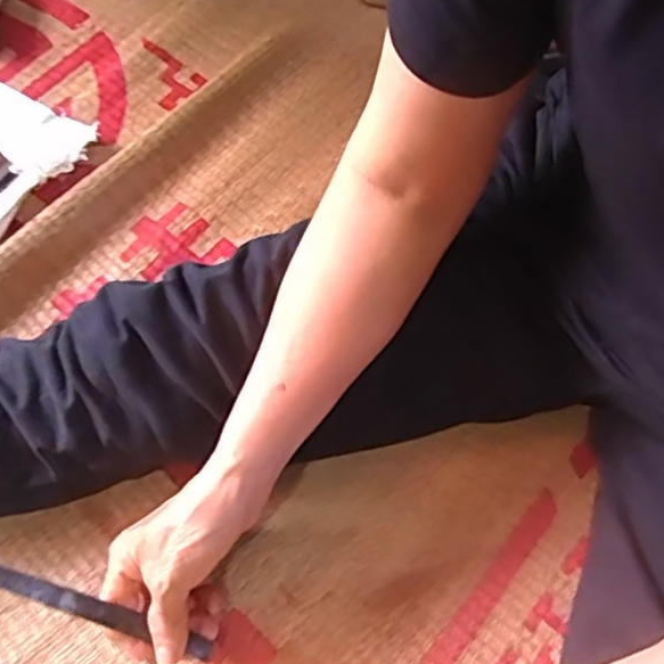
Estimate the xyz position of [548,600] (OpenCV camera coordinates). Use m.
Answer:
(0.152, 0.187, 0.480)

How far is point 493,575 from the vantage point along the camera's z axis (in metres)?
0.492

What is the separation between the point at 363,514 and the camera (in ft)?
1.668

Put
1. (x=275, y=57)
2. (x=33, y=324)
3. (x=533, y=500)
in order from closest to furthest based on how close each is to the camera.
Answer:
1. (x=533, y=500)
2. (x=33, y=324)
3. (x=275, y=57)

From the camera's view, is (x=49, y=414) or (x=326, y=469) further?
(x=326, y=469)

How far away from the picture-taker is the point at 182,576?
16.27 inches

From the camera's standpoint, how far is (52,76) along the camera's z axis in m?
0.662

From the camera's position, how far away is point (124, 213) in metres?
0.604

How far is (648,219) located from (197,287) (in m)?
0.270

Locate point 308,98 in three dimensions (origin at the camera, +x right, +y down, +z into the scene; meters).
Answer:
(-0.022, -0.220, 0.646)

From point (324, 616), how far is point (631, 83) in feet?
1.296

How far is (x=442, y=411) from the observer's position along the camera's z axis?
48.4 centimetres

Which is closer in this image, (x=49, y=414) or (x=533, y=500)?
(x=49, y=414)

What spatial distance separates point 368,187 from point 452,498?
0.251 meters

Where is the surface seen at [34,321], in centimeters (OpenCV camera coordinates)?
(-23.9, -0.9, 57.1)

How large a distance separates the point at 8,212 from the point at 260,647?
1.293 ft

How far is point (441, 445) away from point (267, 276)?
189mm

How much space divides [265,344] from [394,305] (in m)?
0.082

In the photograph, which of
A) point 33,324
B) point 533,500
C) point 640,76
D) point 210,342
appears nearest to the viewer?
point 640,76

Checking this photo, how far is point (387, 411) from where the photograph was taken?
1.576 feet

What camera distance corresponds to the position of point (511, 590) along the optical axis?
0.488 m

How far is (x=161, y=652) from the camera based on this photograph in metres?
0.427

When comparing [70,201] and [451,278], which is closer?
[451,278]
